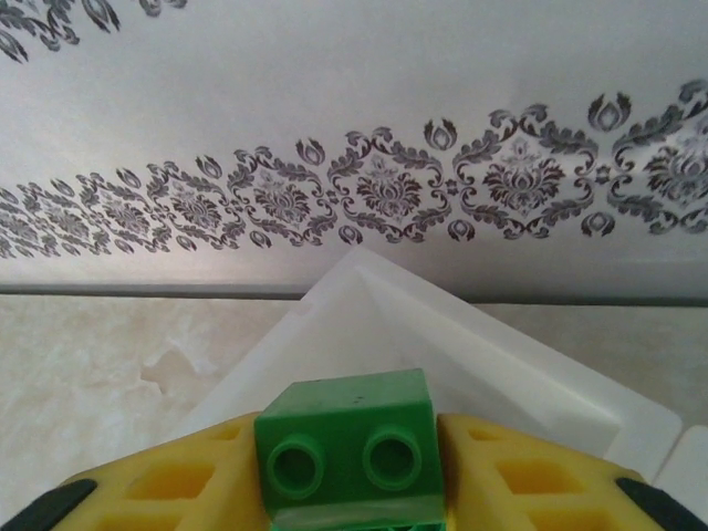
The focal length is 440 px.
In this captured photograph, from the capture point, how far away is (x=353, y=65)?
0.526ft

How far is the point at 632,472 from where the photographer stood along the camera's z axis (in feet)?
0.21

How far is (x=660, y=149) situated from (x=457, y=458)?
0.468ft

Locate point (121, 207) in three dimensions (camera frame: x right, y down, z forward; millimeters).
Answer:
(-147, -40, 272)

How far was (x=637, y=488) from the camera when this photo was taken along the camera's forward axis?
2.45 inches

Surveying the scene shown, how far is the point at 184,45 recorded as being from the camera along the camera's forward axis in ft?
0.56

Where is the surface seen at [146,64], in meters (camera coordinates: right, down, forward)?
(-0.087, -0.087, 0.181)

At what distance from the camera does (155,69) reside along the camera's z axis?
0.18m

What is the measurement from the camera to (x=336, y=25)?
0.15m

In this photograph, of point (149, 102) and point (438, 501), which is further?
point (149, 102)

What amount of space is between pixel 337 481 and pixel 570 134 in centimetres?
14.7

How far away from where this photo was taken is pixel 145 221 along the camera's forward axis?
278mm

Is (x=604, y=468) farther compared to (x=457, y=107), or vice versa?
(x=457, y=107)

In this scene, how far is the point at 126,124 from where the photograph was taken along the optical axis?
21.3cm

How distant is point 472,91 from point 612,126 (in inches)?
2.02

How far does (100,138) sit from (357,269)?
161 millimetres

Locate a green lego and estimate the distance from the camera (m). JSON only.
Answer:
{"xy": [349, 443], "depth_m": 0.077}

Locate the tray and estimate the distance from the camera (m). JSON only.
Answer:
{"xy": [531, 387], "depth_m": 0.131}
